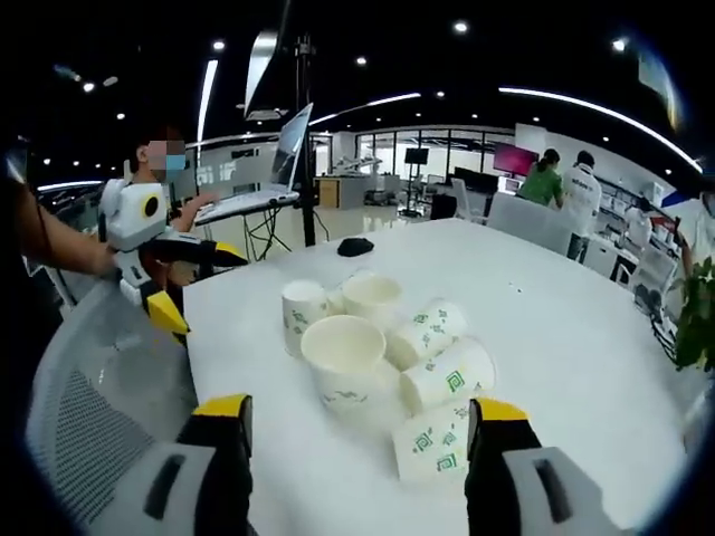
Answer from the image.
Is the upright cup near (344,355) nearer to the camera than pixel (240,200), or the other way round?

the upright cup near (344,355)

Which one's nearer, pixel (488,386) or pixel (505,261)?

pixel (488,386)

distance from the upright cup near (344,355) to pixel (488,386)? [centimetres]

14.9 cm

